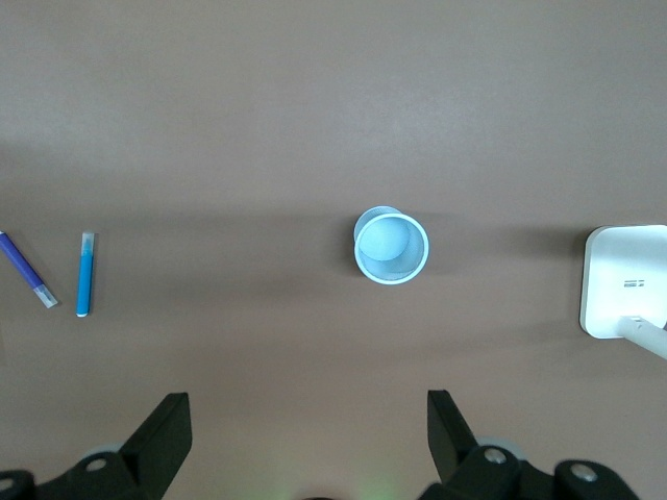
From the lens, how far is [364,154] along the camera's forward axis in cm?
56.3

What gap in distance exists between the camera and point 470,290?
0.603 m

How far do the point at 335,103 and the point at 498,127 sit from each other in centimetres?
22.7

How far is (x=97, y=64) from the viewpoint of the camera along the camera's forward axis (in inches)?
21.34

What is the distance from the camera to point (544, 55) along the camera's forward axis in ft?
1.743

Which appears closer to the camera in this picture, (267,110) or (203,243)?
(267,110)

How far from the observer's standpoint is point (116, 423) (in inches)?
26.17

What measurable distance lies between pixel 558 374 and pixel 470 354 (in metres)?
0.145

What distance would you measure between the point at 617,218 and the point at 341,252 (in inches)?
15.81

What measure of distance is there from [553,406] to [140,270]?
26.94 inches

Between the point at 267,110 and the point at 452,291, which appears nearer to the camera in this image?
the point at 267,110

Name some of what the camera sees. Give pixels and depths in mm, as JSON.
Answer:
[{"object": "blue marker", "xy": [83, 274], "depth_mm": 596}, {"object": "blue cup", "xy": [392, 245], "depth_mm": 586}]

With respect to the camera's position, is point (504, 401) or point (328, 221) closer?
point (328, 221)

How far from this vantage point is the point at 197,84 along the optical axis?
54.6cm

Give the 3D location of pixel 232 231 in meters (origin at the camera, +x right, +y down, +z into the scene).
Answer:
(-0.151, -0.029, 0.590)

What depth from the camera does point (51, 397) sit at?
25.82 inches

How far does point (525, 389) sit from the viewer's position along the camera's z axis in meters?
0.638

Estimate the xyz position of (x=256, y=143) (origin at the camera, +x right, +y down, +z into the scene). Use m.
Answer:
(-0.110, -0.151, 0.562)
